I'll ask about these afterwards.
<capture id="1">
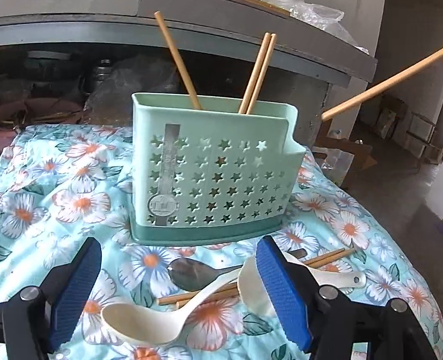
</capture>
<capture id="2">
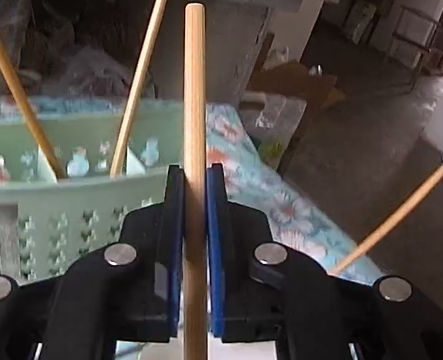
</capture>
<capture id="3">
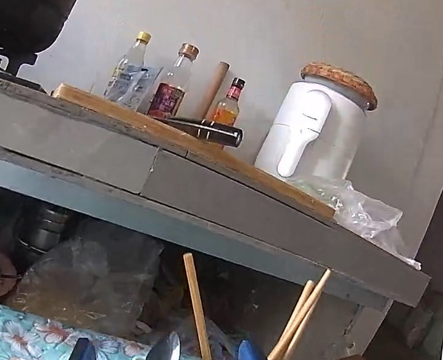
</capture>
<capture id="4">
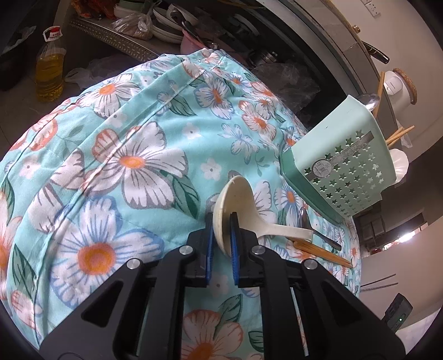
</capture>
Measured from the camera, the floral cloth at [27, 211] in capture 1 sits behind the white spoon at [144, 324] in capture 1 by 5.8 centimetres.
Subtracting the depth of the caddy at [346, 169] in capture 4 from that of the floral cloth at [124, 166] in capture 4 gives -7.7 centimetres.
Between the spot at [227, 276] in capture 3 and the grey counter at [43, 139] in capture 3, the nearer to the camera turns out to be the grey counter at [43, 139] in capture 3.
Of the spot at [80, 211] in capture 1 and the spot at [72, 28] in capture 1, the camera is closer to the spot at [80, 211] in capture 1.
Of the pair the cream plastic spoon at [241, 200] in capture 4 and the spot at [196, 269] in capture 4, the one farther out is the cream plastic spoon at [241, 200] in capture 4.
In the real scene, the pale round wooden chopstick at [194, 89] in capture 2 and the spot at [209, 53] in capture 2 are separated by 50.8 centimetres, point to point.
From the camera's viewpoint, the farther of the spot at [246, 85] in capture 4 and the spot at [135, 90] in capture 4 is the spot at [246, 85] in capture 4.
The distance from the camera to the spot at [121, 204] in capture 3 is 44.3 centimetres.
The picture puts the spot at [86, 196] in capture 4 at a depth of 7.3 centimetres.
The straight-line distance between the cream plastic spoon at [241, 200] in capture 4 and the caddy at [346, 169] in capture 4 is 15.2 centimetres.
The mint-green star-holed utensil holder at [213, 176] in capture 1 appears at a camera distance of 23.7 centimetres.
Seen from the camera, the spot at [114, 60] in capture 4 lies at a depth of 62.9 centimetres.
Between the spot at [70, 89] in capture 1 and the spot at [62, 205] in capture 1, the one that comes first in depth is the spot at [62, 205] in capture 1.
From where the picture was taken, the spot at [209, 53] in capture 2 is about 60.5 centimetres away.
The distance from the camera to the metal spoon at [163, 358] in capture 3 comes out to 22.0 centimetres.
